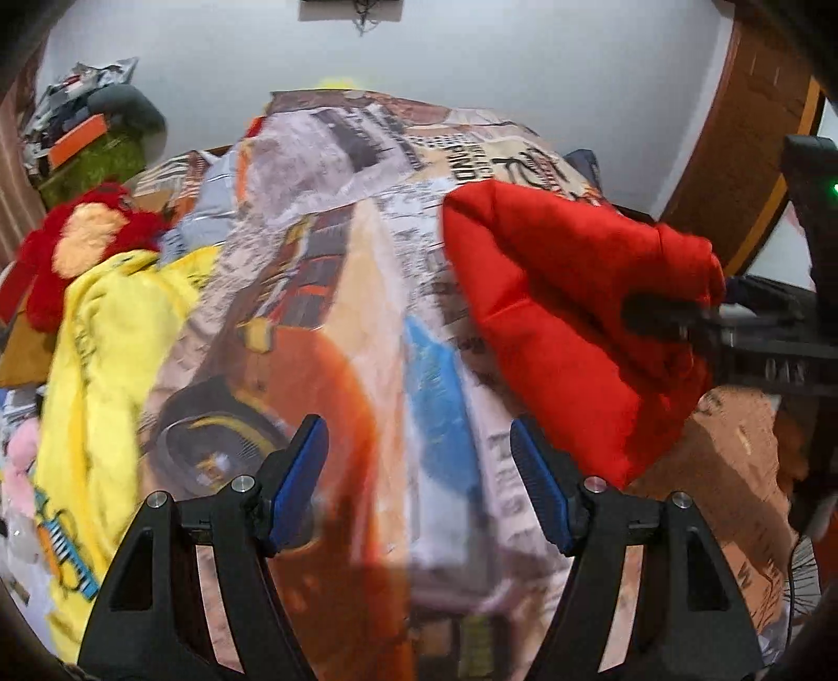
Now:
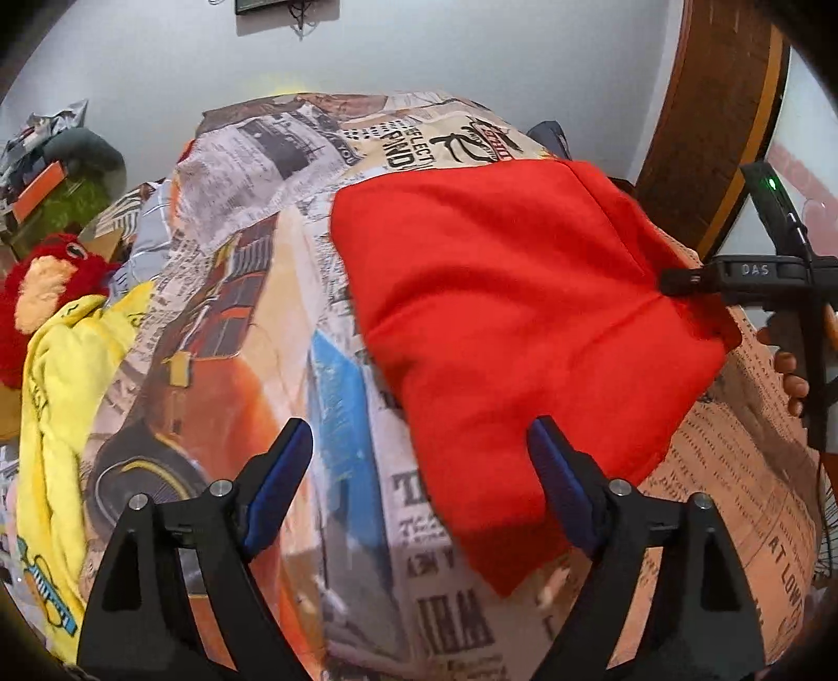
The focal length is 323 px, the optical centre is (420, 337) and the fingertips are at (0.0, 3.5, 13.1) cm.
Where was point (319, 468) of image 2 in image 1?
[412, 432]
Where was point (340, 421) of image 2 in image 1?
[436, 394]
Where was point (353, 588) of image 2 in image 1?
[443, 535]
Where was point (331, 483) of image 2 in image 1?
[425, 445]
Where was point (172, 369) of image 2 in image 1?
[250, 333]
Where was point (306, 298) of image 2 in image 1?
[389, 287]
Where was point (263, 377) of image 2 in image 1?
[350, 352]
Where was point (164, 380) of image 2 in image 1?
[240, 342]
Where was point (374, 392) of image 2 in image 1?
[466, 372]
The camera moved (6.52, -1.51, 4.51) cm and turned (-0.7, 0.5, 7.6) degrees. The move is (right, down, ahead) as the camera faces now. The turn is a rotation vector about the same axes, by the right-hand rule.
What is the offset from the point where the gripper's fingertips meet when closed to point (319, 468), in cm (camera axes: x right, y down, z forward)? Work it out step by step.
Match in image 1: (412, 432)
Lens distortion: too large to triangulate
Estimated depth ≈ 18.2 cm
Right of the camera ≈ -6.3 cm
Down from the camera ≈ 8.1 cm
From the fingertips = (right, down, depth) − fingertips = (-6.3, 8.1, 18.2) − (0.0, 3.5, 13.1) = (-6.3, 4.6, 5.1) cm
Between the fingers? no
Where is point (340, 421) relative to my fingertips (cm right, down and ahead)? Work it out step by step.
Match in image 1: (436, 394)
Lens distortion: small
Without the rotation = (436, 394) rotated by (0.7, -0.5, -7.6) degrees = (440, 388)
Disparity in x = 440 − 340 = 100 px
Pixels from centre = 440 − 420 = 20 px
Depth = (focal length × move right − pixels from centre × move ahead) / disparity = (323 × 6.52 − 20 × 4.51) / 100 = (2105.96 − 90.2) / 100 = 2015.76 / 100 = 20.2 cm
Right of the camera ≈ -5.2 cm
Down from the camera ≈ 5.5 cm
From the fingertips = (right, down, depth) − fingertips = (-5.2, 5.5, 20.2) − (0.0, 3.5, 13.1) = (-5.2, 2.0, 7.1) cm
Between the fingers? no
